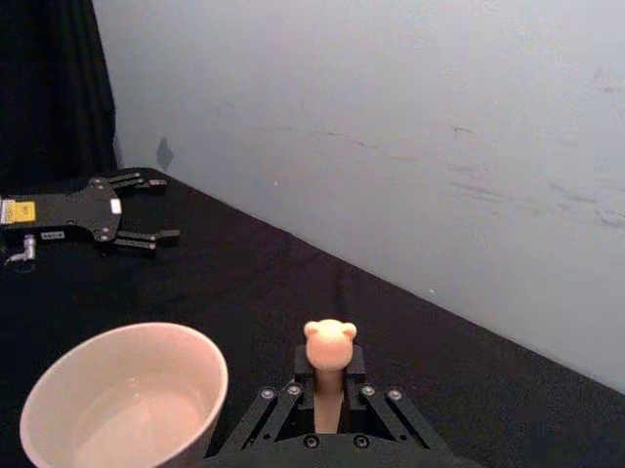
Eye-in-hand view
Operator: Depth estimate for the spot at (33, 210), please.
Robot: 349 mm
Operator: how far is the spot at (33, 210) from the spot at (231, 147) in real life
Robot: 373 mm
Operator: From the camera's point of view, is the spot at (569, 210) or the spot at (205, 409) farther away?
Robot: The spot at (569, 210)
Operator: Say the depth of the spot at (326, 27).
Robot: 481 mm
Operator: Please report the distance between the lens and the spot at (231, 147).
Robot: 678 mm
